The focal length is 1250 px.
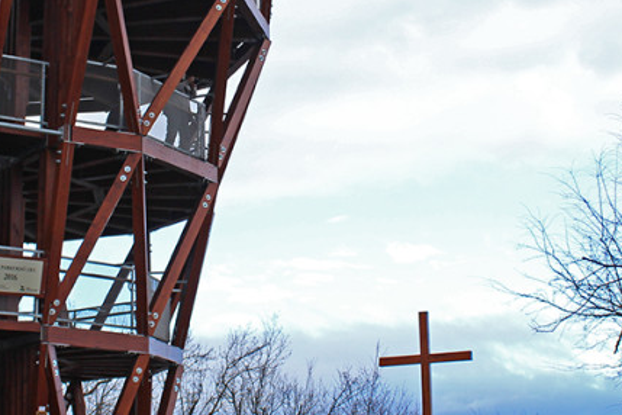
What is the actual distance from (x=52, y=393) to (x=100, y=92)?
5290 mm

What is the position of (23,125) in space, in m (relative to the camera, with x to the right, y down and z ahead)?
(-4.66, -1.33, 20.10)

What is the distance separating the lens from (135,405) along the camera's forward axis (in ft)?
75.8

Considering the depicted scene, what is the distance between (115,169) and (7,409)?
484 cm

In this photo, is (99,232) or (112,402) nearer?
(99,232)

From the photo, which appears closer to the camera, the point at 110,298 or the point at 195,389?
the point at 110,298

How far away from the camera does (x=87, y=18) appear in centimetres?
2003

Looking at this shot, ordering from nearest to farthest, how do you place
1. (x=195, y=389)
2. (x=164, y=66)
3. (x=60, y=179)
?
(x=60, y=179) < (x=164, y=66) < (x=195, y=389)

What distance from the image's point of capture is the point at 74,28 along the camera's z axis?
20491 millimetres

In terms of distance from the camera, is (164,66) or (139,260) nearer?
(139,260)

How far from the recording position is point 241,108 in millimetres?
23791

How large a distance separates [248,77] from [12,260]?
6.40 m

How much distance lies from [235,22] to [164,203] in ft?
13.6

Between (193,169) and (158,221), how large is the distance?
4.55m

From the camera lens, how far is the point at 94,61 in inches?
945

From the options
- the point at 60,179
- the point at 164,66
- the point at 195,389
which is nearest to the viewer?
the point at 60,179

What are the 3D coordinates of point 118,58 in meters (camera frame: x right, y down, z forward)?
(-3.16, -2.43, 20.23)

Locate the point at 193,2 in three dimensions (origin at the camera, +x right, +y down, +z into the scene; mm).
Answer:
(-2271, -3963, 23844)

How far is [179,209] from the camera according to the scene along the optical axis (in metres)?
26.0

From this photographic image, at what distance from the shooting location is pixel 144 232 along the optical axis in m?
21.0

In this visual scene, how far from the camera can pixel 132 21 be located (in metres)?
24.6

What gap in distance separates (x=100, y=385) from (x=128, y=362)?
2430cm

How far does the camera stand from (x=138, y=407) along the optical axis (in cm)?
2306
